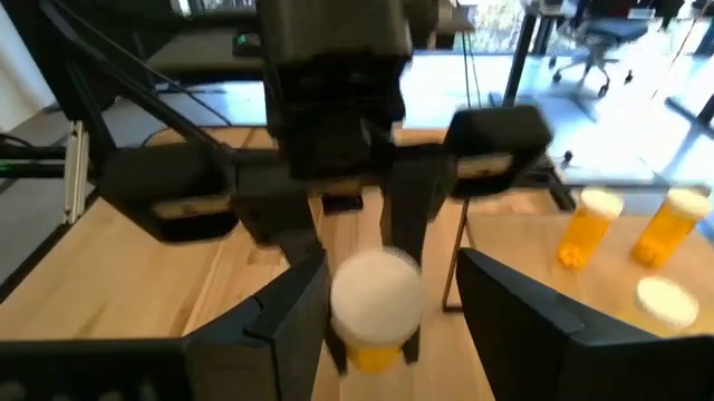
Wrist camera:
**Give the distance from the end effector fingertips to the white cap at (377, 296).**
about 1.3 centimeters

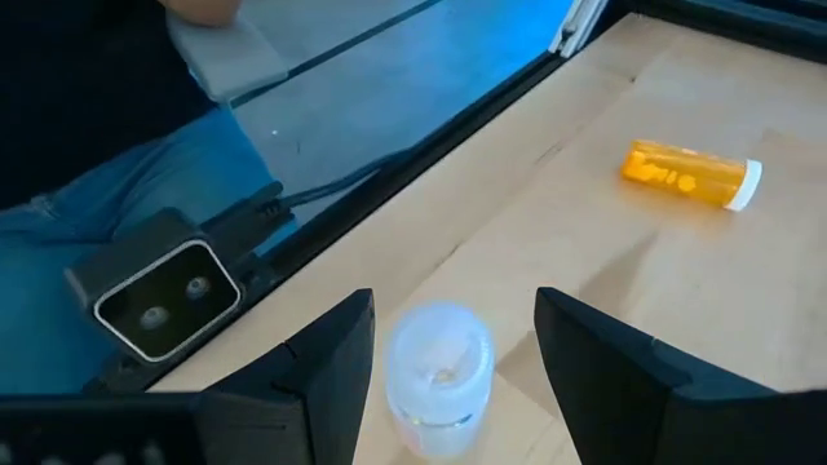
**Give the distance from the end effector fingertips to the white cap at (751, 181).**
about 19.1 centimeters

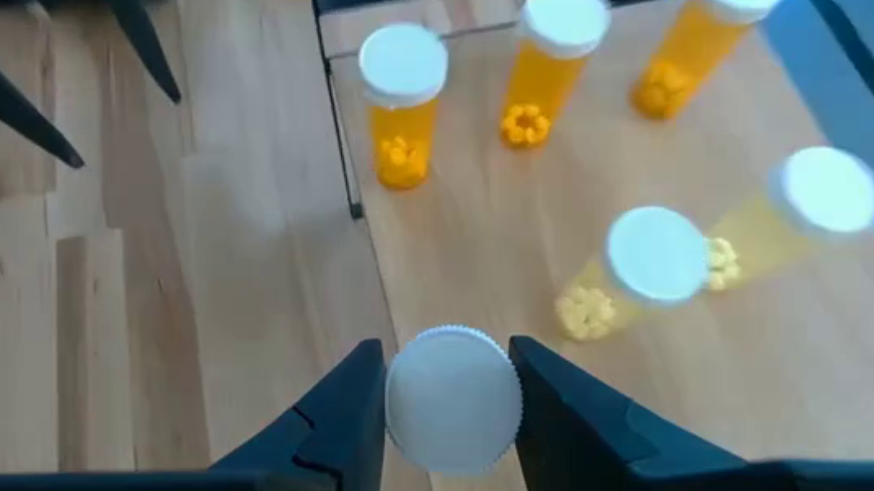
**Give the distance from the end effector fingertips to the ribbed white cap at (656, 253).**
about 6.5 centimeters

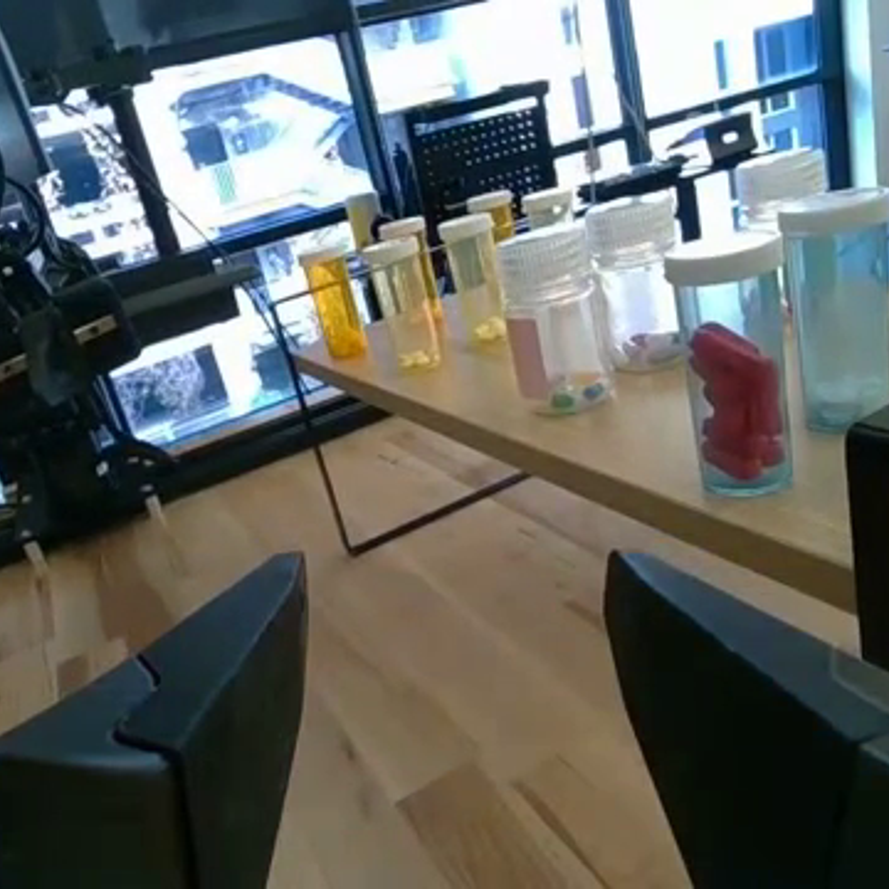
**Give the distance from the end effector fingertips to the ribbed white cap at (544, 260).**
about 18.6 centimeters

